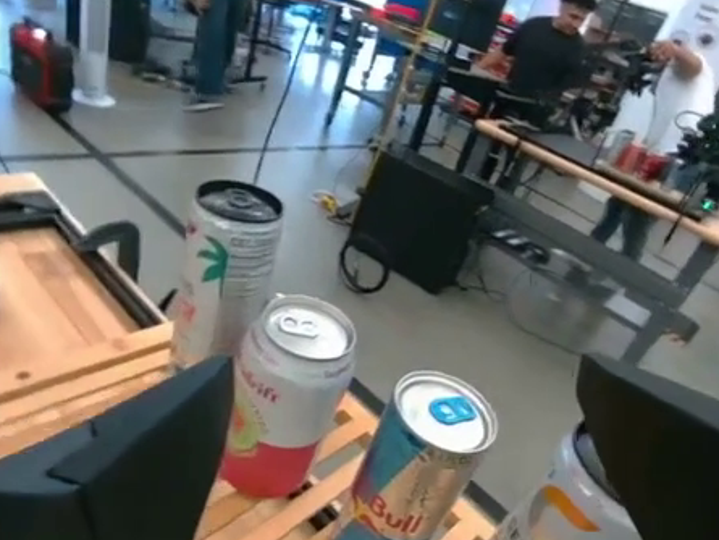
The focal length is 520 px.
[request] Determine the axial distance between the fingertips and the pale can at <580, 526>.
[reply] 68 mm
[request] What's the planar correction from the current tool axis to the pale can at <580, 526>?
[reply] 79 mm to the right, 113 mm down
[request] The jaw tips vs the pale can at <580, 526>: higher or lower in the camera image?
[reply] higher
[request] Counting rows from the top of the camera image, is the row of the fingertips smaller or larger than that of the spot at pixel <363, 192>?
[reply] larger
